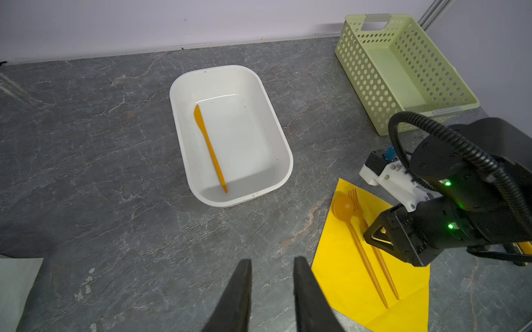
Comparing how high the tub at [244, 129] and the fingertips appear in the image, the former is higher.
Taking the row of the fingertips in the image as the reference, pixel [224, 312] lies below it.
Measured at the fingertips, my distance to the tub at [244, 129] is 318 mm.
